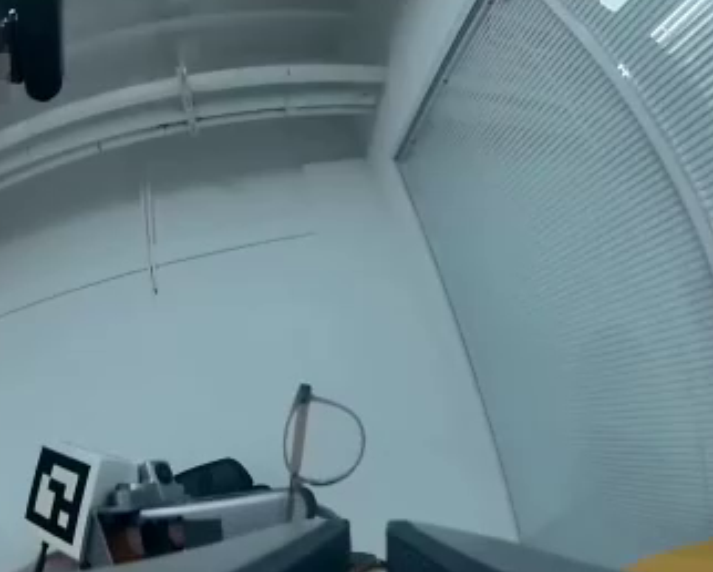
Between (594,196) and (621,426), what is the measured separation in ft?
2.18

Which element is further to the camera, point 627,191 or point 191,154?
point 191,154

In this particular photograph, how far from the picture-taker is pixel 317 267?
1.76 meters

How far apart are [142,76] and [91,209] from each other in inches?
37.42

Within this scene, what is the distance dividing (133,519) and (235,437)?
1.40 meters

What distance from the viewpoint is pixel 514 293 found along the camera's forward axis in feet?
3.80

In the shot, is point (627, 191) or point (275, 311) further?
point (275, 311)

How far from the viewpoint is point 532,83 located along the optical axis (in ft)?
3.00

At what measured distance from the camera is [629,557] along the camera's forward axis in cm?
67.7

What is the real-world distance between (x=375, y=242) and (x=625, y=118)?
1.33 m

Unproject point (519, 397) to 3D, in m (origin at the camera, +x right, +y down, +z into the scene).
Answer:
(0.648, 0.423, 1.187)

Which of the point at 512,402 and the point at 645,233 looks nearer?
the point at 645,233

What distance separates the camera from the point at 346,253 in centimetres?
182.0

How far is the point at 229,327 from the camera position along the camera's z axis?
156.0 centimetres

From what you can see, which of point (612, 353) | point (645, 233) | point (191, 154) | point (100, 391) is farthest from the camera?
point (191, 154)

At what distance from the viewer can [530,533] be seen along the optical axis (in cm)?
114.2

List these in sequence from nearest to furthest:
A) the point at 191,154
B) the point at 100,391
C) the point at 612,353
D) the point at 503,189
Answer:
1. the point at 612,353
2. the point at 503,189
3. the point at 100,391
4. the point at 191,154

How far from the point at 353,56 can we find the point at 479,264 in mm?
1553

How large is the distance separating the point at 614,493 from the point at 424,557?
3.921ft

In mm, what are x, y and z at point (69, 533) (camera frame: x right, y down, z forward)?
(-171, 133, 125)

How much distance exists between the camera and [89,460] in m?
0.15

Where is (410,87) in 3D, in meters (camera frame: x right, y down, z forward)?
(0.244, -0.933, 1.500)

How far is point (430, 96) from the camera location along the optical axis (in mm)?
1394
